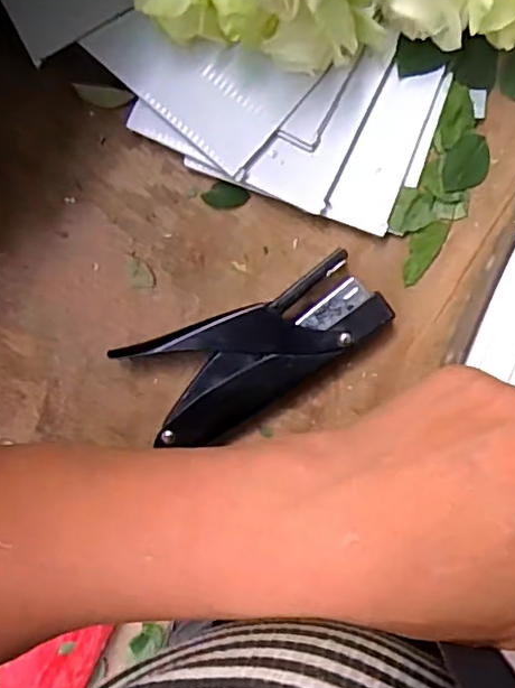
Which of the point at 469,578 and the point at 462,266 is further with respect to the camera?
the point at 462,266

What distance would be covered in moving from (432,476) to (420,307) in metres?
0.19

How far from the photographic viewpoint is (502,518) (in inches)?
6.67

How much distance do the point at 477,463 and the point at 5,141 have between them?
320 mm

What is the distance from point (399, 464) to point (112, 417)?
22.7cm

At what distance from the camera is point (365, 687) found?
17.6 centimetres

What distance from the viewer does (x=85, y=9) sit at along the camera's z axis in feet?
1.13

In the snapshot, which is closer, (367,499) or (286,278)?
(367,499)

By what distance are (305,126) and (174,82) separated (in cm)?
7.6

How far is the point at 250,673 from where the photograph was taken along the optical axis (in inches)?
7.00

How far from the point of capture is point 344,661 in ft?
0.61

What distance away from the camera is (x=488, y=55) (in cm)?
34.7

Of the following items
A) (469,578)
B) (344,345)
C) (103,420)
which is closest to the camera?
(469,578)

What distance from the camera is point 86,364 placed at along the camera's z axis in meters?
0.37

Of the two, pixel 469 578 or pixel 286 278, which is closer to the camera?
pixel 469 578

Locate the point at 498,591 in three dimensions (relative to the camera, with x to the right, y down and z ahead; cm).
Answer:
(6.5, 6.7, 17.0)

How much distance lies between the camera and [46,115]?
362 millimetres

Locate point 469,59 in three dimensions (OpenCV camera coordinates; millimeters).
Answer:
(118, -158, 346)

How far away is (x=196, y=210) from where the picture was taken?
0.36 metres

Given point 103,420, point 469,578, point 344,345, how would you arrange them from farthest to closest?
point 103,420, point 344,345, point 469,578

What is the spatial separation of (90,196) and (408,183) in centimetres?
18.3

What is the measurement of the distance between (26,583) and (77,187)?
23.7 centimetres

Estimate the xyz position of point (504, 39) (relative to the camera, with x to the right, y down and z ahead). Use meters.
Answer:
(0.129, -0.159, 0.327)
